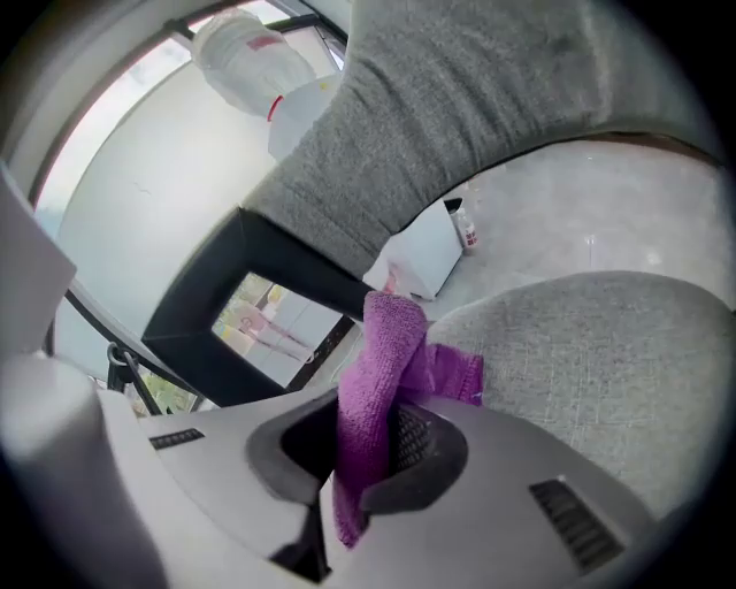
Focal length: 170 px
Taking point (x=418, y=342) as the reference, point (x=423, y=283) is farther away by 568 mm.
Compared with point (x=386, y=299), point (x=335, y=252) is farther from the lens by 38 mm.
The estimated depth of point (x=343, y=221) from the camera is 133 mm.
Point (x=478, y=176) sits 811 mm from the camera.
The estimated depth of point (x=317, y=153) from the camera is 107 mm.
